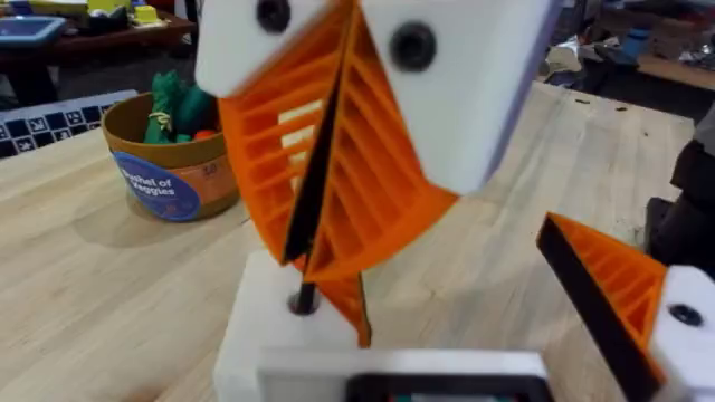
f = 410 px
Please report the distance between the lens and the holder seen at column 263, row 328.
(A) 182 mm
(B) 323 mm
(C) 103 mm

C

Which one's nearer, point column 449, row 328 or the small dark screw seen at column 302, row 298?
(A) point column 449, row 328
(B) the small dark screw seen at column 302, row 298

B

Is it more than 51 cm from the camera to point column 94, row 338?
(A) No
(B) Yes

A

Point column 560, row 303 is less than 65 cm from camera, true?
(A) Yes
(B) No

A

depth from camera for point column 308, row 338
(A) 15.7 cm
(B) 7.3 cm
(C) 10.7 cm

C

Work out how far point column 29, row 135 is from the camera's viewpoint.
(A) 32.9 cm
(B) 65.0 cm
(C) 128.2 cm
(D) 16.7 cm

C

